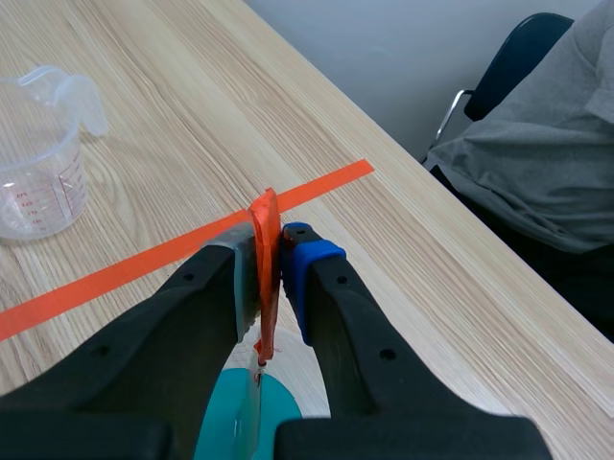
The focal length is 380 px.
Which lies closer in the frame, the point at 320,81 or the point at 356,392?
the point at 356,392

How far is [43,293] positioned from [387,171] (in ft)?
1.12

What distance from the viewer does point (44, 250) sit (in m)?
0.28

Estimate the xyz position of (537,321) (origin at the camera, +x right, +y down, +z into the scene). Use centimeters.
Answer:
(21.4, 8.9, 35.4)

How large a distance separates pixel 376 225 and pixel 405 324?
103 mm

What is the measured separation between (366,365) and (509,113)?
0.68m

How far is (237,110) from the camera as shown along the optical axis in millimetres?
427

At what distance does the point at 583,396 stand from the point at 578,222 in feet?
1.20

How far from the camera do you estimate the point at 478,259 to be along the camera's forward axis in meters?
0.38

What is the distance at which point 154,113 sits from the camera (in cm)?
39.3

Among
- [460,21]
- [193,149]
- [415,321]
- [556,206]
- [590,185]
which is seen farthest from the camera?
[460,21]

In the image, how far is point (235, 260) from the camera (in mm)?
101

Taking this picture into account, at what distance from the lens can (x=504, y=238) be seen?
2.154ft

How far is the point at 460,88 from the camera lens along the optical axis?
2.868 ft

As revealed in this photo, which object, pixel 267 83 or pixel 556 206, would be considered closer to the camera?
pixel 267 83

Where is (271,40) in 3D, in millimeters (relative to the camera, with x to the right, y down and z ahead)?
(-59, -268, 534)

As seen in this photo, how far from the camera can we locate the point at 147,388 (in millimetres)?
67

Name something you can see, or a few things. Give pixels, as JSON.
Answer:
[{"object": "cup", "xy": [38, 154]}, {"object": "blue liquid", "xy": [241, 417]}]
